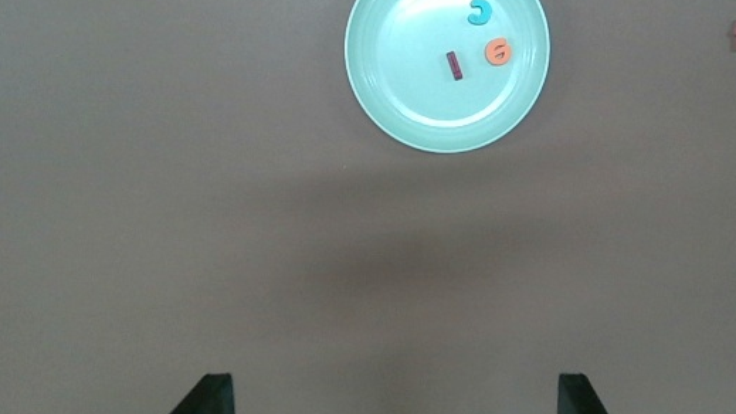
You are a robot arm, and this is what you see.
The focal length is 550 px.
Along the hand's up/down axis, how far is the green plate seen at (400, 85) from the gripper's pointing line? A correction of 4.7 in up.
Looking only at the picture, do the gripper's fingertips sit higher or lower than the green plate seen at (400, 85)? In the picture, the gripper's fingertips appear lower than the green plate seen at (400, 85).
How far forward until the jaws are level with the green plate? 15.8 in in the pointing direction.
